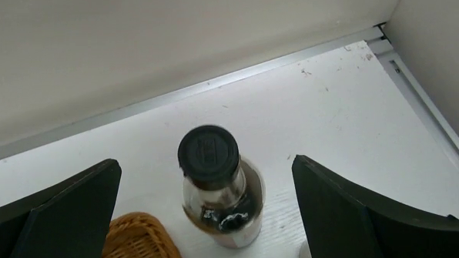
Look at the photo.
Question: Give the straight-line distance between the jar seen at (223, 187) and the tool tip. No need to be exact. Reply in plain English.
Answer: I estimate 2 cm.

